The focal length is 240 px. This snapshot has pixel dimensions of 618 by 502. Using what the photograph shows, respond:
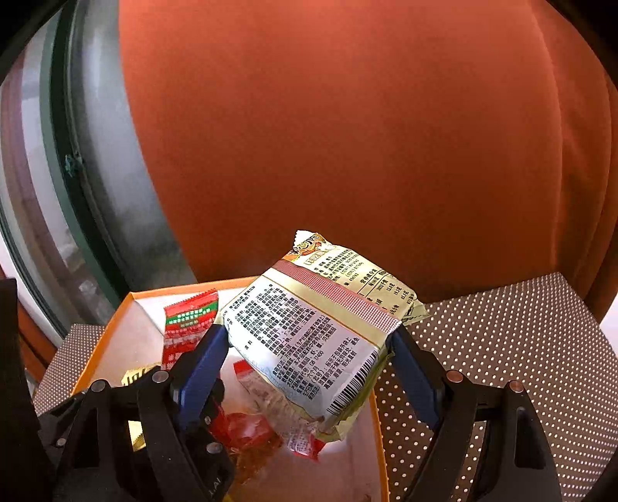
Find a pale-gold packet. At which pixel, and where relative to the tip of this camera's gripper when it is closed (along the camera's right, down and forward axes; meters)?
[328, 305], offset (0.008, -0.018, -0.028)

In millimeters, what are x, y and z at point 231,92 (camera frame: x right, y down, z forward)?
(-62, -140, 153)

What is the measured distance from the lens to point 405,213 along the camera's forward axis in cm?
22.6

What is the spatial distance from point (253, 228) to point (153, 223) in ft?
1.148

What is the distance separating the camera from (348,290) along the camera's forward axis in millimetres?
106

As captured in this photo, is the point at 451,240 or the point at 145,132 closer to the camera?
the point at 145,132

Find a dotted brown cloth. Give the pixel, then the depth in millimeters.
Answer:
[502,328], 235 millimeters

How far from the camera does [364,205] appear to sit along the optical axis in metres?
0.222

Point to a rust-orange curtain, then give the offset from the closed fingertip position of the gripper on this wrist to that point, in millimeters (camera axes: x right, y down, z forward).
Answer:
[347,135], offset (34, -144, 51)

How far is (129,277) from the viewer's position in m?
0.516

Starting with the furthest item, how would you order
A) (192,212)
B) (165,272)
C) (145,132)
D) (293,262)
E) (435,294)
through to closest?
(165,272) > (435,294) > (192,212) > (145,132) > (293,262)

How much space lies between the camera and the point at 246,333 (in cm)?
9.9

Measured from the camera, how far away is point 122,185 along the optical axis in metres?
0.383

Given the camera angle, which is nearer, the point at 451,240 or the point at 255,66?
the point at 255,66

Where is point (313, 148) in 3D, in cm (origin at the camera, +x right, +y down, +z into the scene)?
(0.6, -9.8, 18.8)

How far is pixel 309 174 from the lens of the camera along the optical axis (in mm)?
203

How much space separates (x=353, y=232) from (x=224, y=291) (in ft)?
0.486

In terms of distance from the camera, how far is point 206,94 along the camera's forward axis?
151mm

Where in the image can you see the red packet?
(189, 320)

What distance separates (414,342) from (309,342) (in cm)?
4.2

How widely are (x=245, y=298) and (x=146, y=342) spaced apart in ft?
0.842
